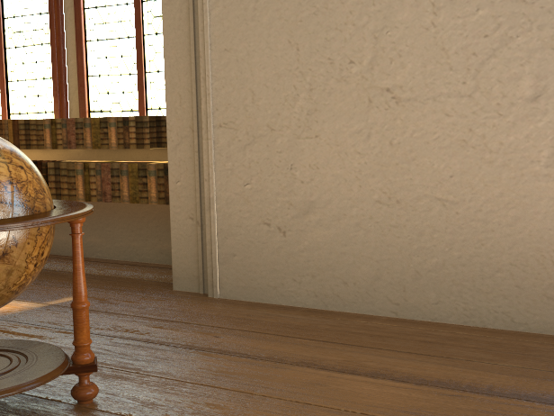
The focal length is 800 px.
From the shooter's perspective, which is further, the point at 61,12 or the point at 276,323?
the point at 61,12

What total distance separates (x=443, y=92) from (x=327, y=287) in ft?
5.32

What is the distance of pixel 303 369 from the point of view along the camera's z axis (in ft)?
14.5

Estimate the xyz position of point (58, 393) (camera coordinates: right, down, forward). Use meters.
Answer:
(-1.13, 0.96, 4.17)

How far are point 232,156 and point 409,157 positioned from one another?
4.70 feet

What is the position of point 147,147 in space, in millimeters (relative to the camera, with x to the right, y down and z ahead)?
(-1125, -526, 6924)

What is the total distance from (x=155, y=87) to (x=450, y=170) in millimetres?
3463

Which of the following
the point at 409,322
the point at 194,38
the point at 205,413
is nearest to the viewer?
the point at 205,413

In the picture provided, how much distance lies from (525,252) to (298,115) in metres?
1.85

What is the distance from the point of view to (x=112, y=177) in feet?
23.5

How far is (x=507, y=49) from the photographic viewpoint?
193 inches

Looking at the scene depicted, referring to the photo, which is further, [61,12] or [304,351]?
[61,12]

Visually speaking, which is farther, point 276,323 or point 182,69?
point 182,69

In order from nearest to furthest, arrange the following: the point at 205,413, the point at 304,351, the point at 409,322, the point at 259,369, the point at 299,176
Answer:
1. the point at 205,413
2. the point at 259,369
3. the point at 304,351
4. the point at 409,322
5. the point at 299,176

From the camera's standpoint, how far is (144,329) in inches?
212

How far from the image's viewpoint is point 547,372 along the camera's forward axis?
13.9 ft

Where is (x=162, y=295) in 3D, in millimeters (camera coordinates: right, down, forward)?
(-916, 700, 6405)

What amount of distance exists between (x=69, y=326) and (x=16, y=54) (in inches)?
162

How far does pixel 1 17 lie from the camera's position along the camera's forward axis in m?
8.50

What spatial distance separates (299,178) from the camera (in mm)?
5767

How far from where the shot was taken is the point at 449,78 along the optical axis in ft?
16.8

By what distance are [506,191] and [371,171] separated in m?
0.93

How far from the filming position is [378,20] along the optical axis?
17.5 ft
